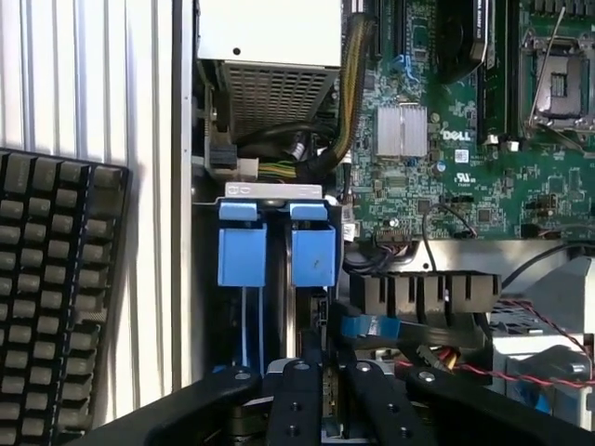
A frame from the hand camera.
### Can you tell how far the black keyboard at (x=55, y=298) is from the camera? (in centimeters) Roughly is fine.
Close to 27 centimeters.

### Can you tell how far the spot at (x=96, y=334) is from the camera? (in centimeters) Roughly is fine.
Close to 29 centimeters.

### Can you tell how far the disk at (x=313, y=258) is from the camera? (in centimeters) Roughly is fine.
Close to 17 centimeters.

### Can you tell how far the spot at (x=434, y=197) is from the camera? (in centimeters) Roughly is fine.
Close to 33 centimeters.

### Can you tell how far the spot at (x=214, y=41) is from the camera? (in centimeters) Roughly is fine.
Close to 15 centimeters.

